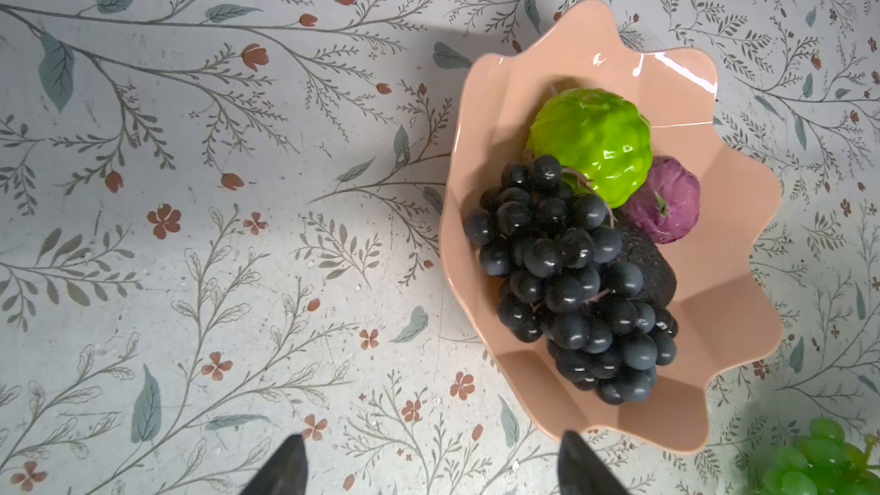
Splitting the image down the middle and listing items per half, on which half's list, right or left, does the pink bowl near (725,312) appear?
right
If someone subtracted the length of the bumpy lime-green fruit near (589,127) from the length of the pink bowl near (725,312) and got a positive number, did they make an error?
no
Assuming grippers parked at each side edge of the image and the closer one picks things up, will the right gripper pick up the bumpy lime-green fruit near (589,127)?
yes
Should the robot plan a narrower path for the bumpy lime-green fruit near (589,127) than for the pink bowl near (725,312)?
yes
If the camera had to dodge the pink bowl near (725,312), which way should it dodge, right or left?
left
